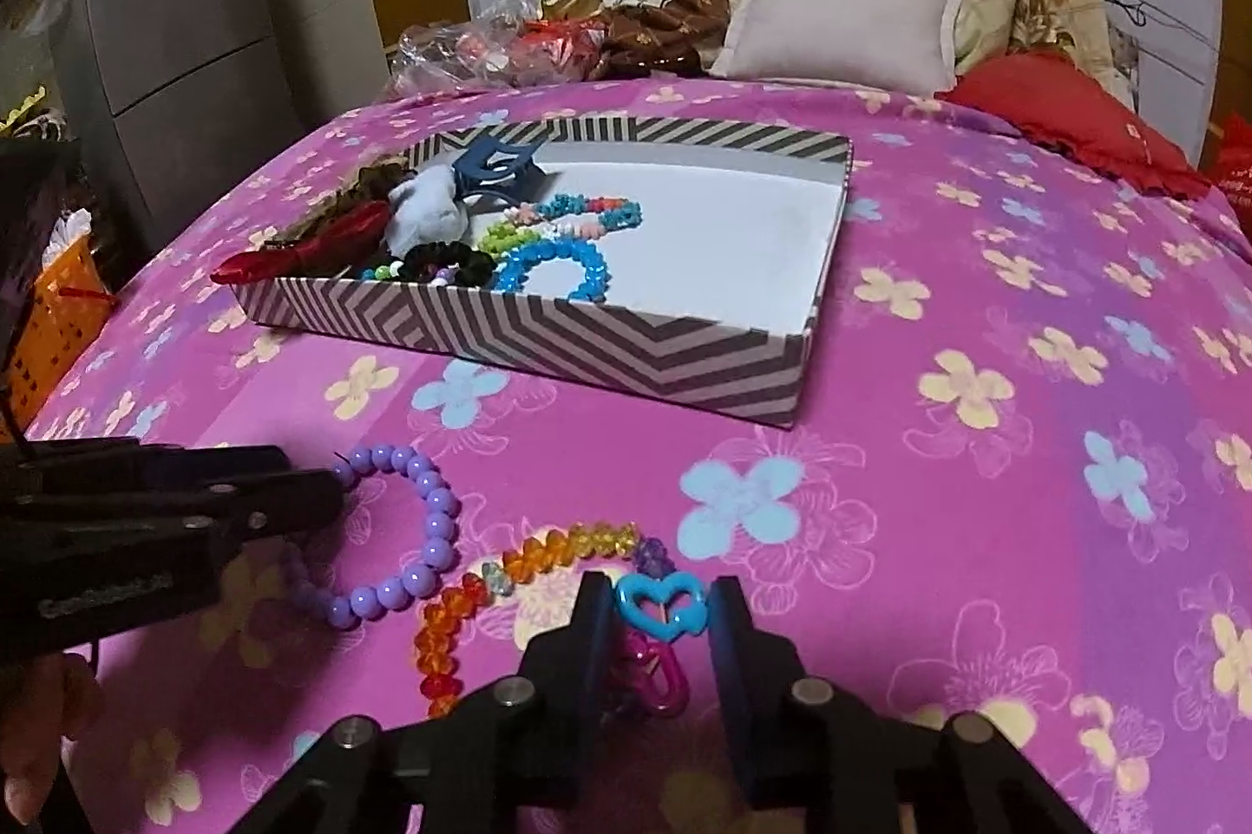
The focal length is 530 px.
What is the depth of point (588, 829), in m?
0.095
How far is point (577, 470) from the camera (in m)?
0.163
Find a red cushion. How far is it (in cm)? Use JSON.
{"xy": [1040, 100], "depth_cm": 42.8}
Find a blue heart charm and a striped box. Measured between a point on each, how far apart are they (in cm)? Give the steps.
Blue heart charm: at (684, 621), depth ≈ 12.5 cm
Striped box: at (693, 363), depth ≈ 15.7 cm
Difference in the image plane ≈ 6.8 cm
Depth difference = 15.7 − 12.5 = 3.2 cm
Straight-line distance = √(difference in the image plane² + depth difference²) = √(6.8² + 3.2²) = 7.5 cm
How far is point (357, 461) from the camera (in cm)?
16.5
